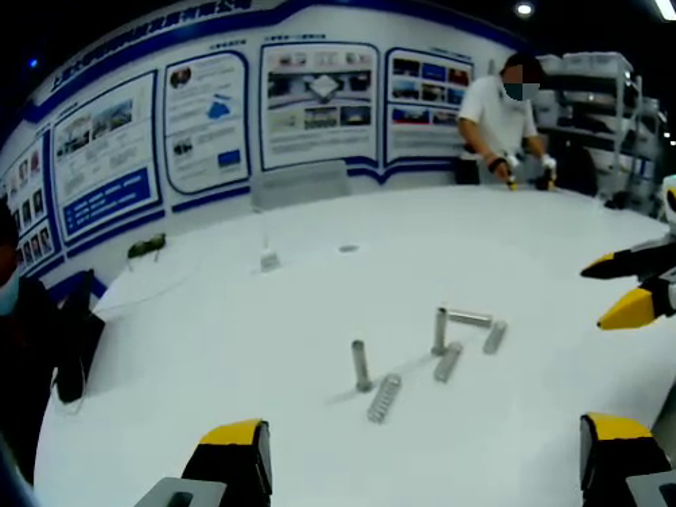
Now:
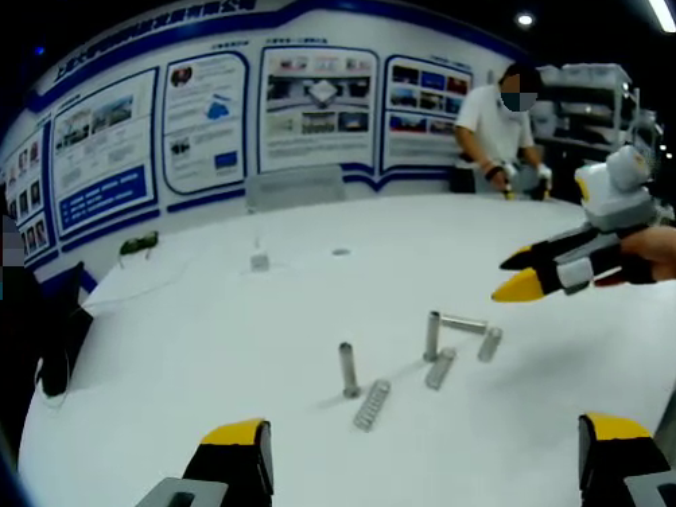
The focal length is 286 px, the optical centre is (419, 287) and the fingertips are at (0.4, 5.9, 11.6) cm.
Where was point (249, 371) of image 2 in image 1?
[262, 370]
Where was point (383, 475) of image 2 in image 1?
[395, 465]
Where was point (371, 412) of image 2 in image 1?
[383, 405]
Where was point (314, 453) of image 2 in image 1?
[328, 446]
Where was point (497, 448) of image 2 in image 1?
[503, 439]
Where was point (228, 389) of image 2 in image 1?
[240, 388]
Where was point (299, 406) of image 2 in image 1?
[311, 402]
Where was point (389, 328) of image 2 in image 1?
[398, 324]
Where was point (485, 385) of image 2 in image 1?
[492, 377]
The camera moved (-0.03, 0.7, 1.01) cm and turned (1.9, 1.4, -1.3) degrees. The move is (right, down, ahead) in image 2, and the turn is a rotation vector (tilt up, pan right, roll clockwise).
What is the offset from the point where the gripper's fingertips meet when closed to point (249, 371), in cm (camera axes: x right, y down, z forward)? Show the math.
In image 1: (262, 370)
Lens distortion: too large to triangulate
Estimated depth ≈ 26.2 cm
Right of the camera ≈ -18.5 cm
Down from the camera ≈ 9.1 cm
Offset = (right, down, depth) - fingertips = (-18.5, 9.1, 26.2) - (0.4, 5.9, 11.6) = (-18.9, 3.2, 14.6) cm
Would the fingertips close on that exact spot? no
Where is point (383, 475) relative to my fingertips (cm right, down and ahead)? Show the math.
In image 1: (395, 465)
Lens distortion: too large to triangulate
Estimated depth ≈ 18.2 cm
Right of the camera ≈ -2.8 cm
Down from the camera ≈ 14.3 cm
Offset = (right, down, depth) - fingertips = (-2.8, 14.3, 18.2) - (0.4, 5.9, 11.6) = (-3.2, 8.4, 6.6) cm
Would the fingertips close on that exact spot? no
